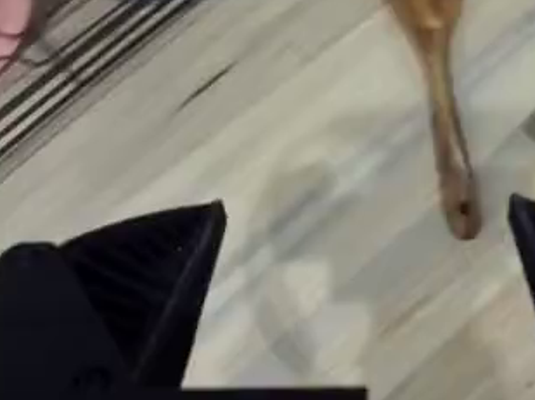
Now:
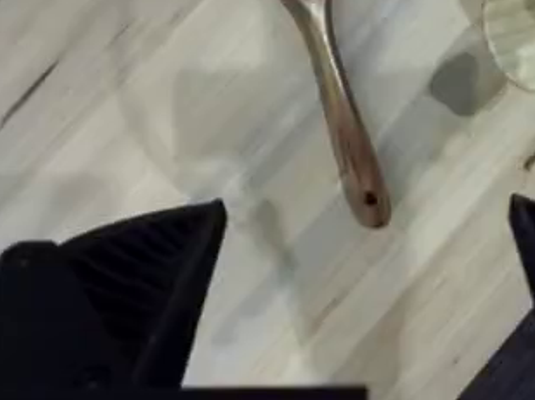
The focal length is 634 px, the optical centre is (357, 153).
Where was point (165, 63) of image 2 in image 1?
[311, 77]
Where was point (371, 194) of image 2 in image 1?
[465, 205]
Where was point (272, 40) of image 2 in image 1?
[397, 71]
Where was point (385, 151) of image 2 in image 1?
[481, 174]
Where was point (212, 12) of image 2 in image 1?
[352, 44]
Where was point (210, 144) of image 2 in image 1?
[335, 146]
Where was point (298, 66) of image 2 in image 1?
[415, 94]
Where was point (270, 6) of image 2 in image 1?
[399, 45]
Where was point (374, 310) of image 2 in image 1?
[457, 319]
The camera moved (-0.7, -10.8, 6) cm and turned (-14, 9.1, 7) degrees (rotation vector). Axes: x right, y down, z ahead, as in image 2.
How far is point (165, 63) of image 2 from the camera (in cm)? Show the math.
In image 1: (311, 77)
Lens distortion: small
Corrected for the turn = (311, 77) rotated by (14, -9.1, -7) degrees = (181, -79)
Parallax in y = -79 − 63 = -142 px
Pixels from centre = -79 − 153 = -232 px
Depth = (focal length × move down − pixels from centre × move ahead) ÷ parallax = (634 × (-10.8) − (-232) × 6) ÷ (-142) = (-6847.2 − (-1392)) ÷ (-142) = -5455.2 ÷ (-142) = 38.4 cm
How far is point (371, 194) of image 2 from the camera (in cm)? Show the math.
In image 1: (465, 205)
Lens distortion: small
Corrected for the turn = (465, 205) rotated by (14, -9.1, -7) degrees = (360, 42)
Parallax in y = 42 − 194 = -152 px
Pixels from centre = 42 − 153 = -111 px
Depth = (focal length × move down − pixels from centre × move ahead) ÷ parallax = (634 × (-10.8) − (-111) × 6) ÷ (-152) = (-6847.2 − (-666)) ÷ (-152) = -6181.2 ÷ (-152) = 40.7 cm
